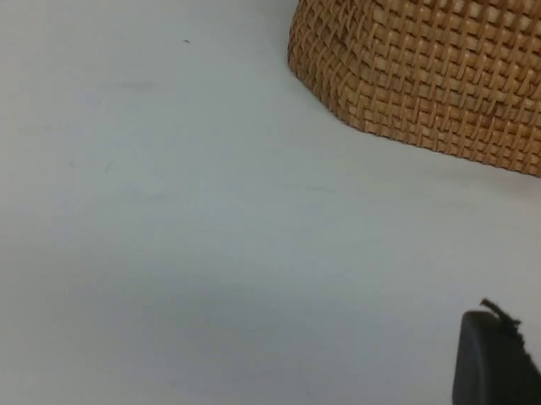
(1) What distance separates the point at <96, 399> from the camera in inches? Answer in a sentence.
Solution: The camera is 7.9 inches from the point at <96, 399>.
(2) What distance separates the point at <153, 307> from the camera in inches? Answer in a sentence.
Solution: The camera is 8.9 inches from the point at <153, 307>.
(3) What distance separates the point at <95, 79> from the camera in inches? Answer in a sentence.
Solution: The camera is 12.0 inches from the point at <95, 79>.
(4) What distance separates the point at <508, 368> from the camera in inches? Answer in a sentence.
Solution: The camera is 3.6 inches from the point at <508, 368>.
